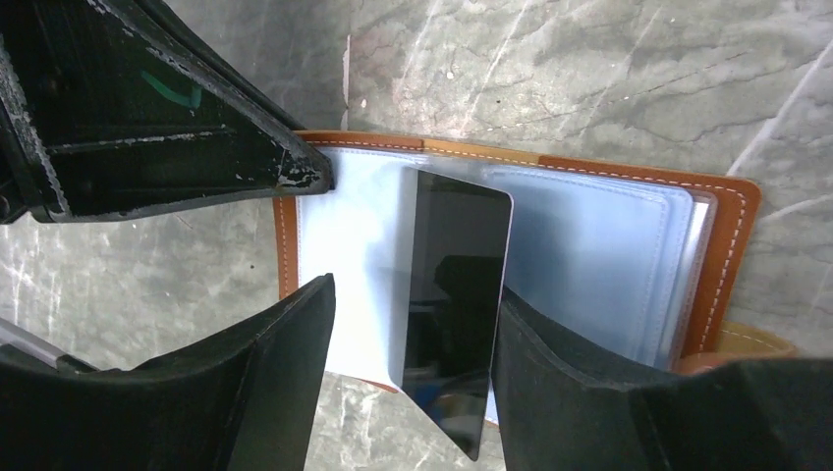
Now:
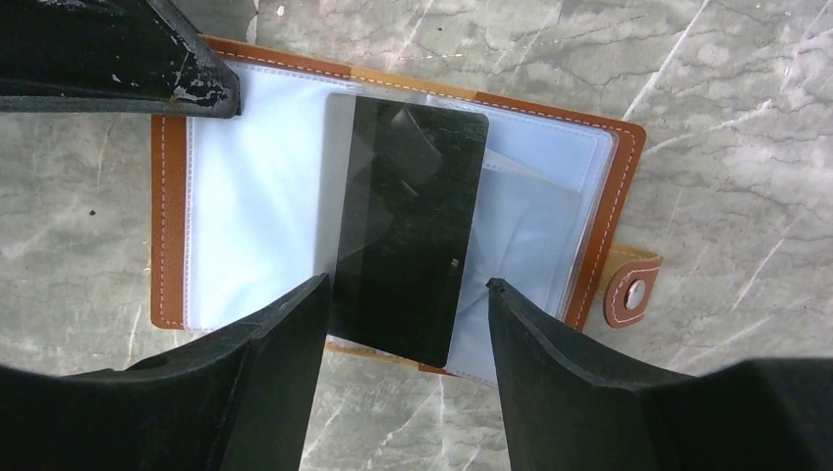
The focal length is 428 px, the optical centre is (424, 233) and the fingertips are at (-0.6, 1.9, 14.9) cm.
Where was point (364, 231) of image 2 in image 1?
[423, 282]
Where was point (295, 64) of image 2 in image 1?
[377, 142]
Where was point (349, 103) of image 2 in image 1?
[413, 177]
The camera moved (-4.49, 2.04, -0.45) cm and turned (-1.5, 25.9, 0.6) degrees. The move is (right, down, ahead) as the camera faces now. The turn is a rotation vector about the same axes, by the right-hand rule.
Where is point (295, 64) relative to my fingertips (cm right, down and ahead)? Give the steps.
Match in image 1: (377, 142)
Lens distortion: small
Corrected for the turn = (377, 142) rotated by (1.5, -25.9, -0.6) degrees = (152, 115)
Shift in x = 152 − 295 = -143 px
Pixels from centre = 152 − 424 = -272 px
Depth = (focal length × move right − pixels from centre × move ahead) ÷ shift = (428 × (-4.49) − (-272) × (-0.45)) ÷ (-143) = (-1921.72 − 122.4) ÷ (-143) = -2044.12 ÷ (-143) = 14.3 cm
Right of the camera = (x − centre x) × depth ÷ focal length = (295 − 424) × 14.3 ÷ 428 = -4.3 cm
Down from the camera = (y − centre y) × depth ÷ focal length = (64 − 233) × 14.3 ÷ 428 = -5.6 cm
Offset = (right, down, depth) − fingertips = (-4.3, -5.6, 14.3) − (-0.6, 1.9, 14.9) = (-3.7, -7.5, -0.6) cm
Would closing now pinch that exact spot? no
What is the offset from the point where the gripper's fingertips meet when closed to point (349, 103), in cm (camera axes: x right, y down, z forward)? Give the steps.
Match in image 1: (413, 177)
Lens distortion: small
Corrected for the turn = (413, 177) rotated by (1.5, -25.9, -0.6) degrees = (201, 159)
Shift in x = 201 − 349 = -148 px
Pixels from centre = 201 − 424 = -223 px
Depth = (focal length × move right − pixels from centre × move ahead) ÷ shift = (428 × (-4.49) − (-223) × (-0.45)) ÷ (-148) = (-1921.72 − 100.35) ÷ (-148) = -2022.07 ÷ (-148) = 13.7 cm
Right of the camera = (x − centre x) × depth ÷ focal length = (349 − 424) × 13.7 ÷ 428 = -2.4 cm
Down from the camera = (y − centre y) × depth ÷ focal length = (103 − 233) × 13.7 ÷ 428 = -4.2 cm
Offset = (right, down, depth) − fingertips = (-2.4, -4.2, 13.7) − (-0.6, 1.9, 14.9) = (-1.8, -6.1, -1.2) cm
Would closing now pinch that exact spot? no
